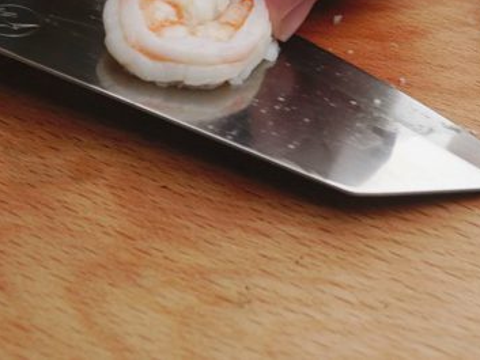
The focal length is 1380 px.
(1) What's the camera's distance to the cooked shrimp near [188, 25]?
A) 36.1 inches
B) 13.4 inches
C) 22.0 inches
Solution: B)
